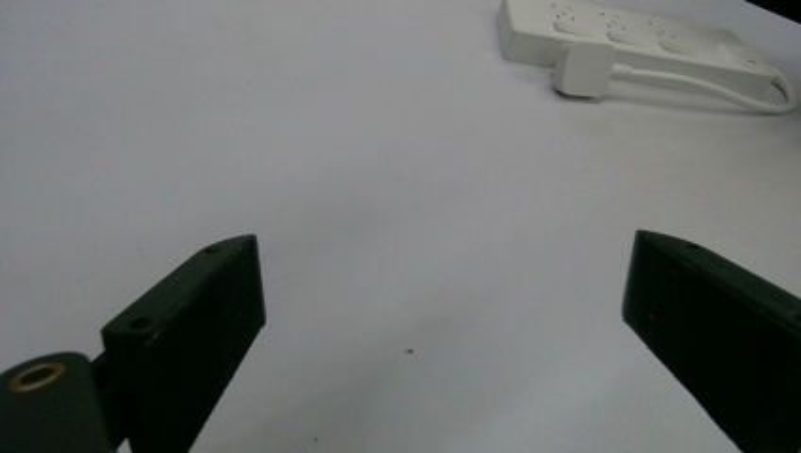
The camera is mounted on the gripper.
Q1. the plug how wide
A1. Approx. 0.039m

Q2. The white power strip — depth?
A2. Approx. 0.327m

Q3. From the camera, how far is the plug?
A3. Approx. 0.289m

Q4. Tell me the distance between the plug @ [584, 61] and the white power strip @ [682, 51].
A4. Approx. 0.106m

